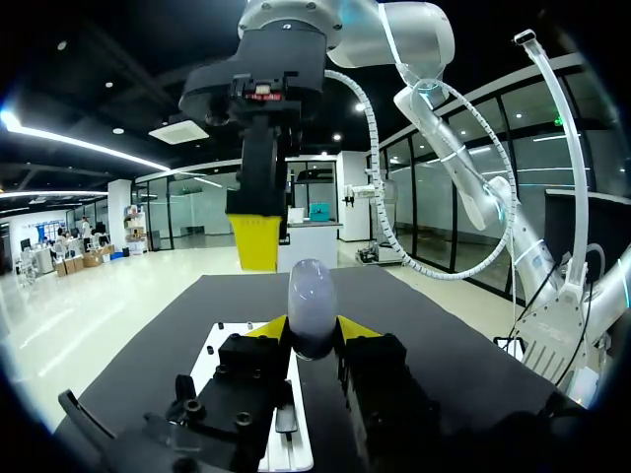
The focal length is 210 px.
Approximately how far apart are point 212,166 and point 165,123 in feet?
8.04

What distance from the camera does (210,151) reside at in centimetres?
414.0

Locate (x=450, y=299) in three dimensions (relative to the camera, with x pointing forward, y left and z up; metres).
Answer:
(1.786, -1.364, -0.613)

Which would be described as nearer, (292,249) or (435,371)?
(435,371)

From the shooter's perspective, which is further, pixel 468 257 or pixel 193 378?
pixel 468 257

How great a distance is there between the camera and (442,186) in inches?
106.54

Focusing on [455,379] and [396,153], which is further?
[396,153]

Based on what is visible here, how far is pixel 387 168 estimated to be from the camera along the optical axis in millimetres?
4038

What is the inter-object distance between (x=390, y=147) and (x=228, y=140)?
346.9 centimetres

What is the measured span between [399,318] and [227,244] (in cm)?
494.8

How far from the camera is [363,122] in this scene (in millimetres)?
3497

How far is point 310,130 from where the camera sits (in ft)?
12.68

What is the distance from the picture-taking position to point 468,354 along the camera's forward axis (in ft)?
0.75

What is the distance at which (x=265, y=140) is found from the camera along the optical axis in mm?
95

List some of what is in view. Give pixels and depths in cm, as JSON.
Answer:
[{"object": "case", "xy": [312, 306], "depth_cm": 9.5}]

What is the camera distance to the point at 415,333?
0.32 meters

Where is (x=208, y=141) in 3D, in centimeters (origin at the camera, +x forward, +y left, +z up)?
(362.5, 235.4, 210.9)

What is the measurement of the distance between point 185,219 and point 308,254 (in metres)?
4.08
